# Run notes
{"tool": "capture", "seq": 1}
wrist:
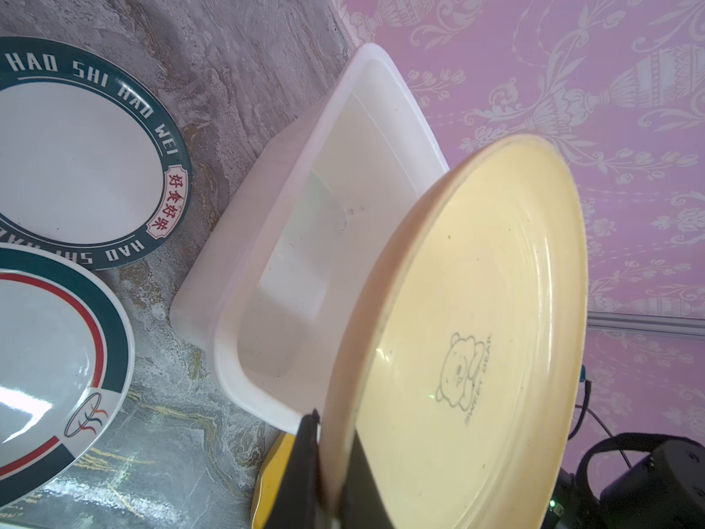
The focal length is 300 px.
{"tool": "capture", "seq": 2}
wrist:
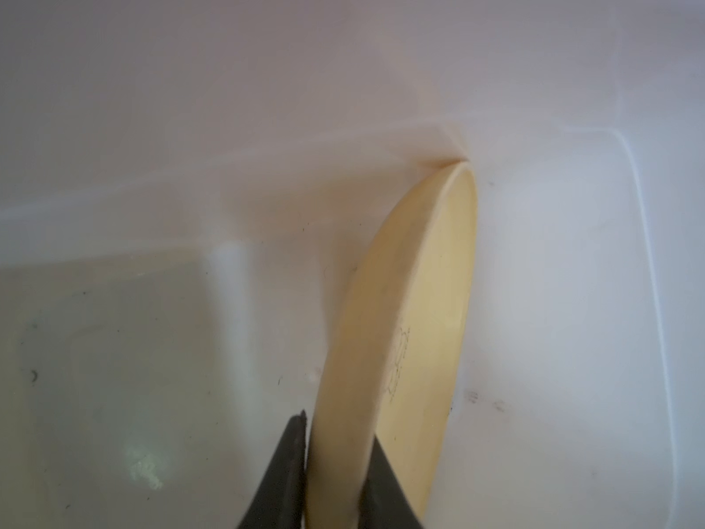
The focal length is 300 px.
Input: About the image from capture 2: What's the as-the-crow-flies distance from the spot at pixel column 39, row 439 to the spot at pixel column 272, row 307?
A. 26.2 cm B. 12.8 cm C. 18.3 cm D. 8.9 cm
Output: B. 12.8 cm
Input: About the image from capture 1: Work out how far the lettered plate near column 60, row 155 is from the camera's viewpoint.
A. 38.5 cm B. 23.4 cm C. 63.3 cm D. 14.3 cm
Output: B. 23.4 cm
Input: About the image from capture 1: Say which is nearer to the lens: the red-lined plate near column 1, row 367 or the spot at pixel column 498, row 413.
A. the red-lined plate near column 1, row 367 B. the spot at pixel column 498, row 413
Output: B. the spot at pixel column 498, row 413
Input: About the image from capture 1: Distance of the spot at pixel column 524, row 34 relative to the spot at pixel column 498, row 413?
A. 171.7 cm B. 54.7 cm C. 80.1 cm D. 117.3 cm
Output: B. 54.7 cm
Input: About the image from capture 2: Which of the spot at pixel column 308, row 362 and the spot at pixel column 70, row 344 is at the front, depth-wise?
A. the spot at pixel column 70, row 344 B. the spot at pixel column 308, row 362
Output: A. the spot at pixel column 70, row 344
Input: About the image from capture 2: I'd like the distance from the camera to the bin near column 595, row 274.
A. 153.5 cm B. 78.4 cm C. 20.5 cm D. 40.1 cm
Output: C. 20.5 cm
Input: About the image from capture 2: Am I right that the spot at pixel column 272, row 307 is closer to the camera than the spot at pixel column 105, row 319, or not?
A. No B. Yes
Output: A. No
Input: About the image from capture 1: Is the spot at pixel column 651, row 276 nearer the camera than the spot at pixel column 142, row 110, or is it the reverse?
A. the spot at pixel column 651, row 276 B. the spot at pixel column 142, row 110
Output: B. the spot at pixel column 142, row 110
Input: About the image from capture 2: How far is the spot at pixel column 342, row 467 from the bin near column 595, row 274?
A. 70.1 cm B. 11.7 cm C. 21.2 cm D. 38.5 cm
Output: C. 21.2 cm
